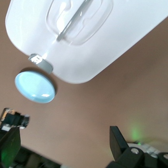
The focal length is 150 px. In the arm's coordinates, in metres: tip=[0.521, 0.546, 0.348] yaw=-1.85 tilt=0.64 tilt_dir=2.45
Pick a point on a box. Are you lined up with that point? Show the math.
Box: at (97, 26)
Going straight down, the gripper lands at: (95, 44)
Offset right in the picture ~ 0.001 m
Offset up in the picture ~ 0.038 m
Picture right, in the arm's axes = (cos(yaw), sin(yaw)) = (cos(-1.85), sin(-1.85)) = (-0.276, -0.961)
Picture up, in the arm's axes = (-sin(yaw), cos(yaw)) = (0.961, -0.276)
Move = offset right * picture right + offset up * picture up = 0.001 * (-0.276, -0.961) + 0.038 * (0.961, -0.276) = (0.036, -0.011) m
Target = tip + move = (0.521, 0.546) + (0.036, -0.011) = (0.557, 0.535) m
Length of the move = sqrt(0.036**2 + (-0.011)**2) = 0.038 m
Lined up (within 0.02 m)? 0.038 >= 0.02, so no
